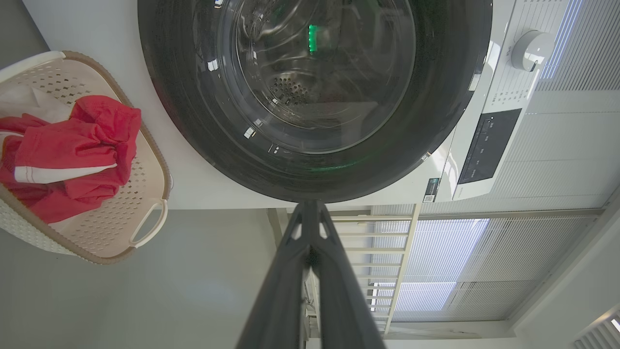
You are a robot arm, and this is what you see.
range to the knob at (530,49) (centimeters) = 32
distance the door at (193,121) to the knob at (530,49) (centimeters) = 52
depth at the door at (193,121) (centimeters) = 37
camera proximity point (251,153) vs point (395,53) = point (395,53)
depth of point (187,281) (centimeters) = 74
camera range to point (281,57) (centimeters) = 38
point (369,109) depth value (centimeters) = 39
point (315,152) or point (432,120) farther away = point (315,152)
